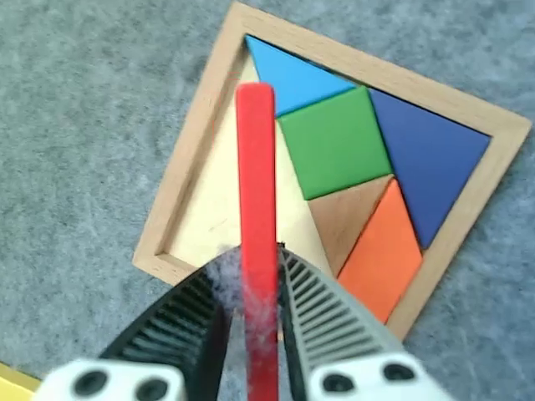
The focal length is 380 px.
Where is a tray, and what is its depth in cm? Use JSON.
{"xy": [375, 75], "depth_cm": 13.1}
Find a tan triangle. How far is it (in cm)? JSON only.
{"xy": [346, 220], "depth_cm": 14.3}
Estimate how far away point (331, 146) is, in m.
0.14
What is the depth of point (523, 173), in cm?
13.7
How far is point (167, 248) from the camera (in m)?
0.17
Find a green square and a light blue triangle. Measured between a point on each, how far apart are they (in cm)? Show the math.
Green square: at (334, 143), depth ≈ 13.9 cm
Light blue triangle: at (292, 75), depth ≈ 13.6 cm
Offset across the image ≈ 2.9 cm
Depth offset = 13.9 - 13.6 = 0.3 cm
Total distance = sqrt(offset across the image^2 + depth offset^2) = sqrt(2.9^2 + 0.3^2) = 2.9 cm
